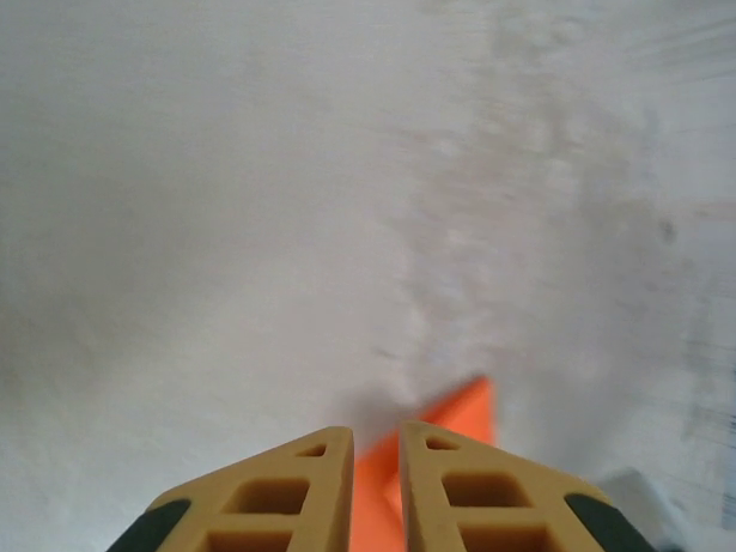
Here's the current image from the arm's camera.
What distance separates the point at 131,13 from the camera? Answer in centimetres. Approximately 10.6 centimetres
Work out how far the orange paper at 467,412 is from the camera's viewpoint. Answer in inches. Approximately 8.0 inches
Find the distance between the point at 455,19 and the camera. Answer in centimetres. Approximately 18.0 centimetres
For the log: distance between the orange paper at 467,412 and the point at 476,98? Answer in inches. Approximately 5.2 inches
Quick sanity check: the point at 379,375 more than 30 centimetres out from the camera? No
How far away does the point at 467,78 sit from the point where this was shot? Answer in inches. Approximately 7.4 inches
